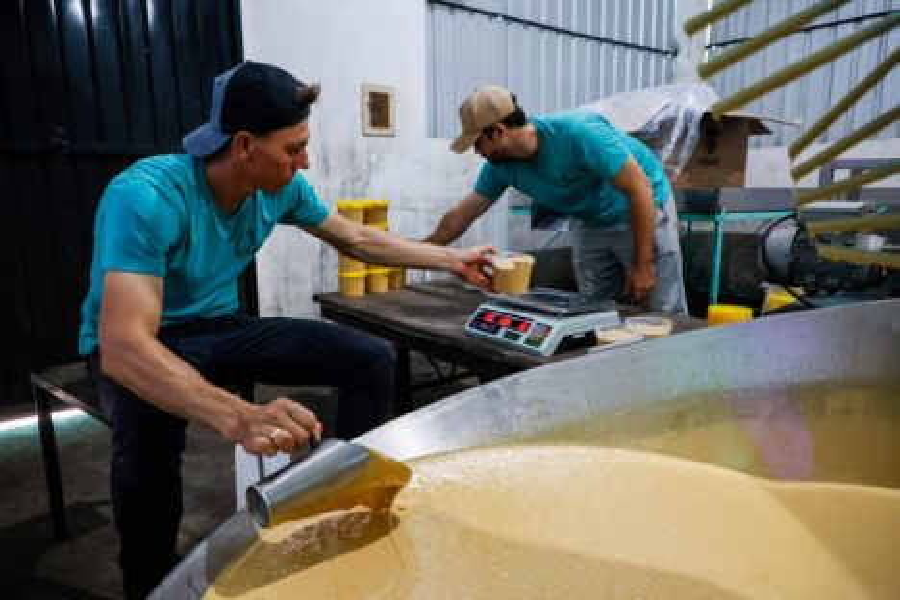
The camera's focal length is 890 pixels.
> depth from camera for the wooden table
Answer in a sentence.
Its depth is about 237 cm.
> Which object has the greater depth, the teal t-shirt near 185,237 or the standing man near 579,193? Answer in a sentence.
The farther one is the standing man.
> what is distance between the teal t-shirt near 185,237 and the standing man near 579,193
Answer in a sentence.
My estimate is 139 cm.
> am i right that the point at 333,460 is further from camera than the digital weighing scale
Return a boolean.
false
